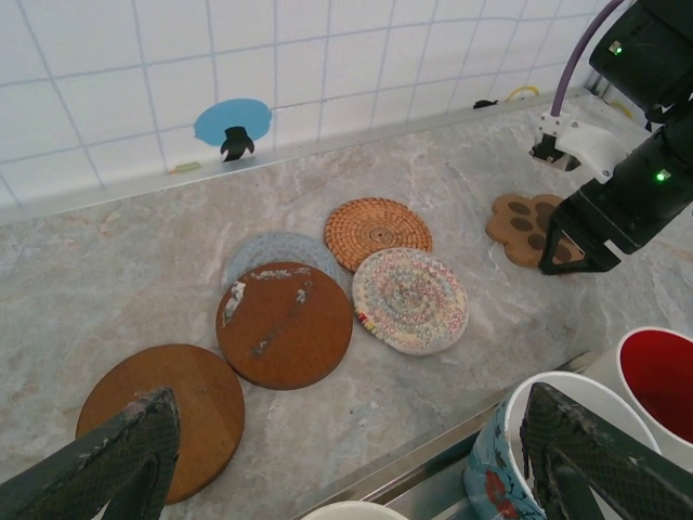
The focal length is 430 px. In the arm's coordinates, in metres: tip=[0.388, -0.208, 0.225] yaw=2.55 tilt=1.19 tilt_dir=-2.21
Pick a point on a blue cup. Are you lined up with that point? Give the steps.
Blue cup: at (494, 468)
Spot straight below the gripper: below the picture
Error right in the picture ≈ 0.092 m
Error up in the picture ≈ 0.024 m
Picture right, in the arm's axes = (cos(yaw), sin(yaw)) = (cos(2.55), sin(2.55)) = (-0.830, 0.558)
Picture up, in the arm's axes = (-sin(yaw), cos(yaw)) = (-0.558, -0.830)
Move = error right · picture right + error up · picture up = 0.092 · (-0.830, 0.558) + 0.024 · (-0.558, -0.830) = (-0.090, 0.031) m
Target = tip + move = (0.388, -0.208) + (-0.090, 0.031) = (0.298, -0.177) m
Distance to move = √((-0.090)² + 0.031²) = 0.095 m
Lined up (within 0.02 m)? 0.095 ≥ 0.02, so no
